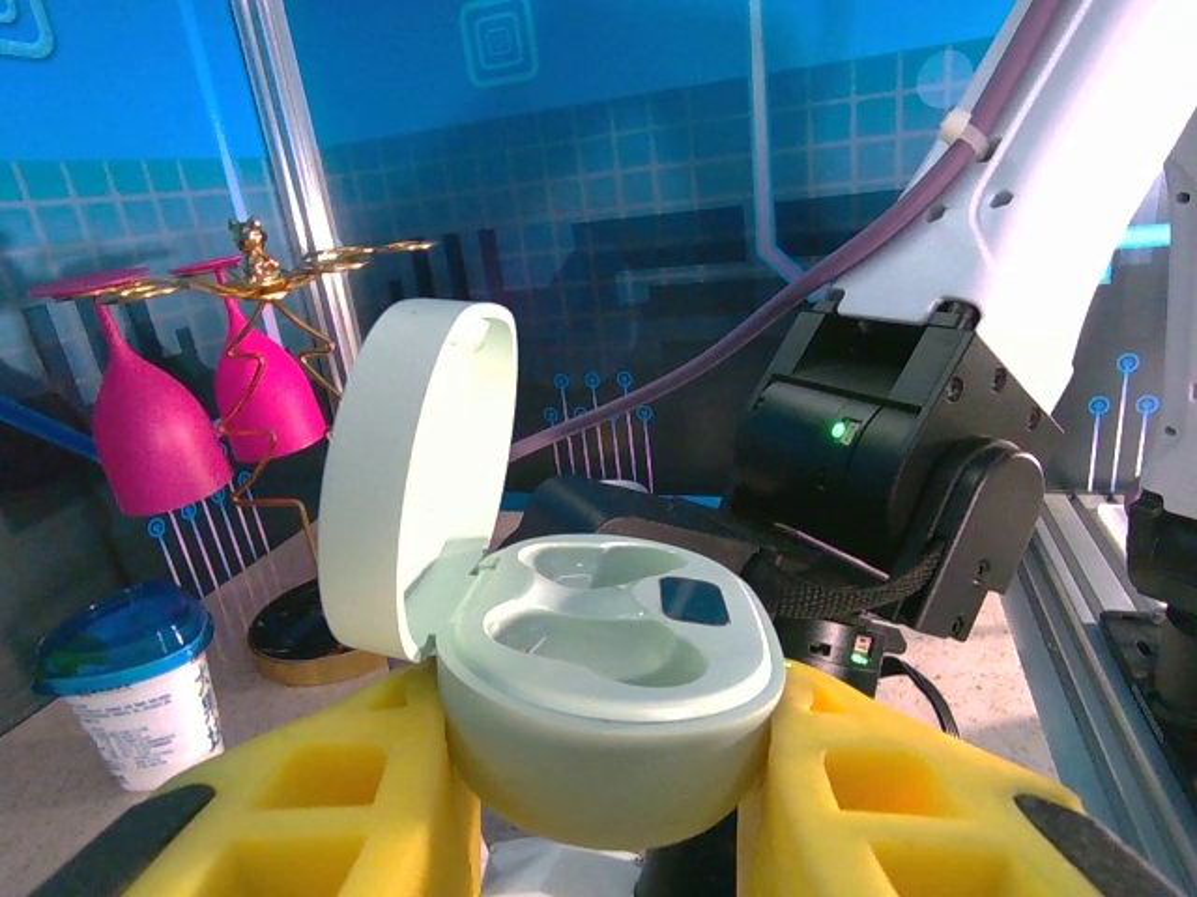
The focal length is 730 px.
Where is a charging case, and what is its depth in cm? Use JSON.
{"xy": [595, 718], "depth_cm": 6.6}
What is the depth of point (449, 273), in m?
0.807
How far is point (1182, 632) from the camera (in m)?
0.390
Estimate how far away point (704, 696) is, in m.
0.069
